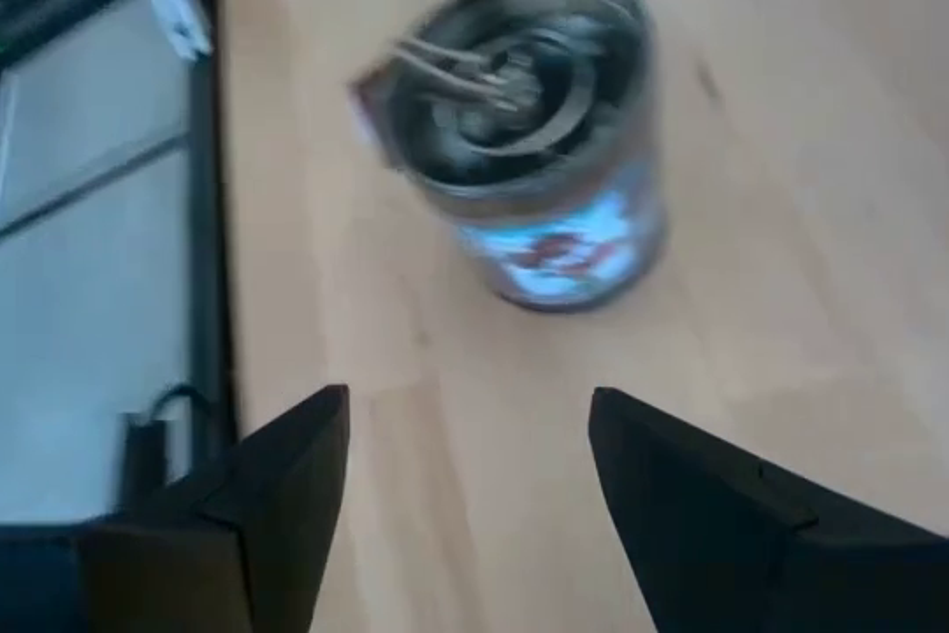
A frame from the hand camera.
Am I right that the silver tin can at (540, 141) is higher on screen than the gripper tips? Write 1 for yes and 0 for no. 1
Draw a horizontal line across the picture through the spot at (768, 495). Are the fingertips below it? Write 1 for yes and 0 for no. 0
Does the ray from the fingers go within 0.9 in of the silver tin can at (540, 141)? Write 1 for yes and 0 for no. 0
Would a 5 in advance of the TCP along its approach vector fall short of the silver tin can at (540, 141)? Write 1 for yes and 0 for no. 0
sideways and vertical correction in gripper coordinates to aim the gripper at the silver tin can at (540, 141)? right 0.8 in, up 1.8 in
